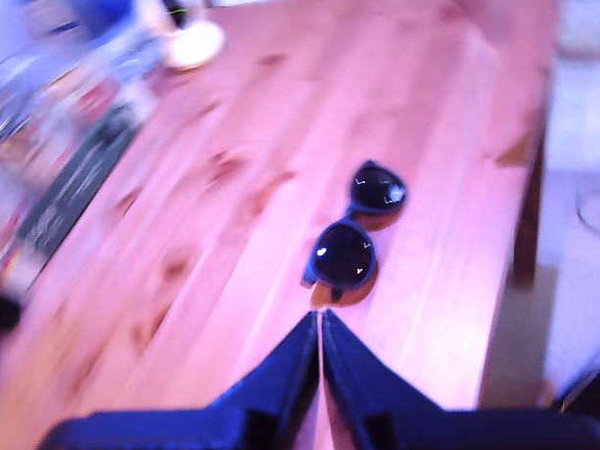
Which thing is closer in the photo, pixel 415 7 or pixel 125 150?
pixel 415 7

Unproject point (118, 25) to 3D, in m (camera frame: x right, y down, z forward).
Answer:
(-0.242, -0.265, 0.594)

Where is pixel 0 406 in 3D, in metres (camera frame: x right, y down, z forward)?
(-0.288, 0.174, 0.424)

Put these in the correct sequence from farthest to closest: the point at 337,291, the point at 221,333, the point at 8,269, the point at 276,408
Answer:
the point at 8,269 → the point at 221,333 → the point at 337,291 → the point at 276,408

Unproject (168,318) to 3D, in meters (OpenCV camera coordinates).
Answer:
(-0.116, 0.083, 0.392)

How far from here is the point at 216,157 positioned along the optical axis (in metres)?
0.477

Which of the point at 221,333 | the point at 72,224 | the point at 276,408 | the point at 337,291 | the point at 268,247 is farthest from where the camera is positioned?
the point at 72,224

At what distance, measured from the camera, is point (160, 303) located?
1.330 ft

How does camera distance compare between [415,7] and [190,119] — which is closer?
[415,7]

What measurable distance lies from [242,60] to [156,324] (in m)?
0.337

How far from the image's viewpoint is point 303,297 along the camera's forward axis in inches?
13.65

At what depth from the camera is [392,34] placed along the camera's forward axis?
0.463m

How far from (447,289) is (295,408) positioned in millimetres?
239

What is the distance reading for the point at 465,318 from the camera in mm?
289

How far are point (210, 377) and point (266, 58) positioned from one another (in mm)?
371

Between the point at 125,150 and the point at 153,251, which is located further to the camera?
the point at 125,150

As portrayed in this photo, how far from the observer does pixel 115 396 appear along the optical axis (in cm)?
37.4

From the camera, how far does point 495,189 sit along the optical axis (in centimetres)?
32.7

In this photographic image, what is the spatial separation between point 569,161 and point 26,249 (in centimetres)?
102.3

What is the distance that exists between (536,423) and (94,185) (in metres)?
0.577

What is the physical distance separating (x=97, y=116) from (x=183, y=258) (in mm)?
266

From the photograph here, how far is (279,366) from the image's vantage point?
95mm

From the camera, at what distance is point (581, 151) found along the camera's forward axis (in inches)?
38.02
